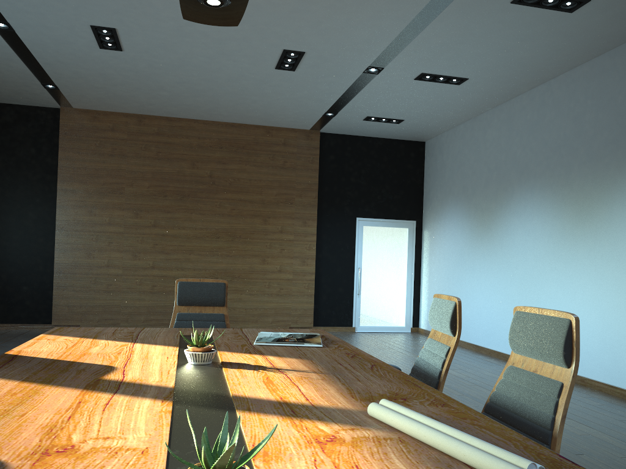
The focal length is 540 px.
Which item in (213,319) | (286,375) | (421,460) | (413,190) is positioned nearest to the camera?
(421,460)

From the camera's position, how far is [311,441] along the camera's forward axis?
4.73 feet

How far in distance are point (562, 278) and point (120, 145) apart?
23.4ft

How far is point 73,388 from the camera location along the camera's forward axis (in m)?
1.92

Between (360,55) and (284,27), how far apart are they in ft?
3.56

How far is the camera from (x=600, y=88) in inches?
238

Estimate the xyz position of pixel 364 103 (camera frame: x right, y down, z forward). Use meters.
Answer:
(0.78, -2.36, 8.18)

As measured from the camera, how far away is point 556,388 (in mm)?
2020

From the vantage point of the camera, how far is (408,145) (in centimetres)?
1045

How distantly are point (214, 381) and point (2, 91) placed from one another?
26.5 feet

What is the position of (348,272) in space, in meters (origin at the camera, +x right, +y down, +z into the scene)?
(0.66, 0.24, 10.18)

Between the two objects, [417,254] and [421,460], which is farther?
[417,254]

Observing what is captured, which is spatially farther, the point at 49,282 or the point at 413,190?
the point at 413,190

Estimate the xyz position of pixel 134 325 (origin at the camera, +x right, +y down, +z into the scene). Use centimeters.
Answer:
(-303, 112, 922)

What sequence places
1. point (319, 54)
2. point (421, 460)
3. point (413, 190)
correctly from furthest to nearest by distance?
point (413, 190)
point (319, 54)
point (421, 460)

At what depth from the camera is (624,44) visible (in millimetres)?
5720

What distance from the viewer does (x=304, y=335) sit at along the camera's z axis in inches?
130

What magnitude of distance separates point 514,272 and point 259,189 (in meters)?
4.57

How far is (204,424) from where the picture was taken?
157 centimetres

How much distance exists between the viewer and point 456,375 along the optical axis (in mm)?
6446

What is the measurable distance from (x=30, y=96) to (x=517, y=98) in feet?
24.0

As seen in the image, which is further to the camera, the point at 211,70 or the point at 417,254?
the point at 417,254

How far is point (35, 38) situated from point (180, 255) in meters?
4.16
